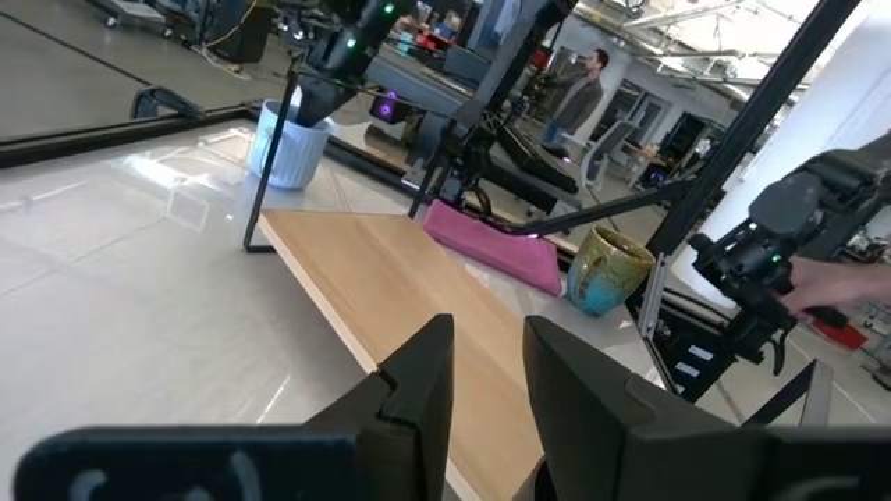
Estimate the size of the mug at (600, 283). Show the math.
Real size ≈ 13.4 cm
Endpoints: (585, 310), (627, 238)
Size in pixels = √((627 - 585)² + (310 - 238)²) = 83 px
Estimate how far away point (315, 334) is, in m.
0.390
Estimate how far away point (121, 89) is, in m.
2.729
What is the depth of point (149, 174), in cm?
48.5
